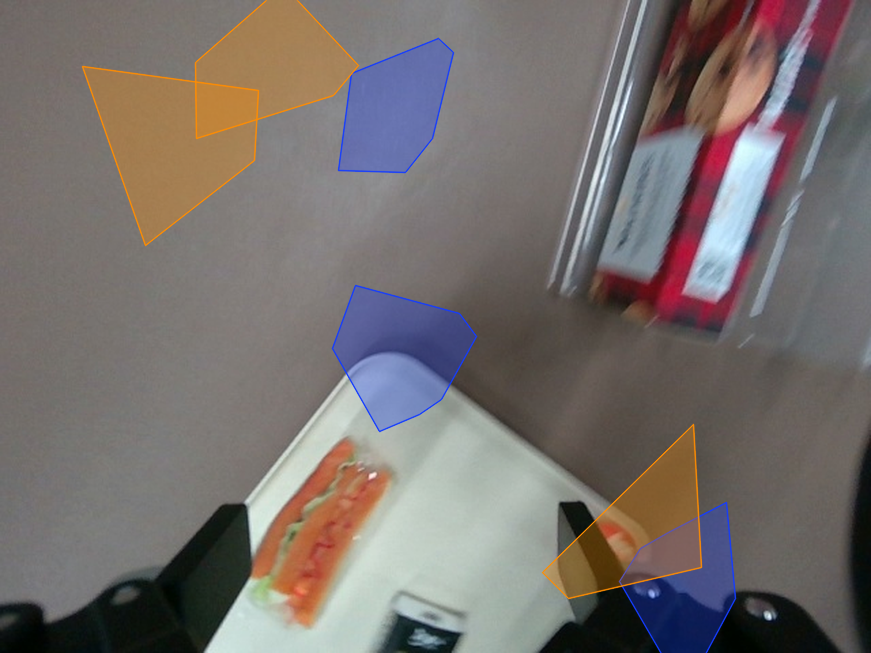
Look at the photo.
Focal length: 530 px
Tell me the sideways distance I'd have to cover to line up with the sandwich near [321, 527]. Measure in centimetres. left by 6 cm
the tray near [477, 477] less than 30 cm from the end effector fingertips yes
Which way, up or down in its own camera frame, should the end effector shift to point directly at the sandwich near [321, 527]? down
